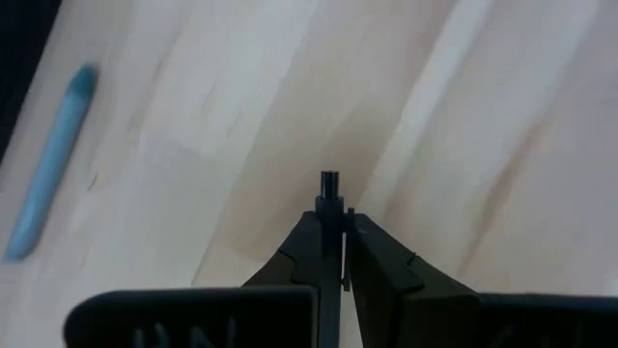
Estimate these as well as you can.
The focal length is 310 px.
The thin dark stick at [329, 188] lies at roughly 10 centimeters from the camera.
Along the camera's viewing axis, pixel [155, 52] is 12 centimeters out.
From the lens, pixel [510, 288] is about 11 centimeters away.
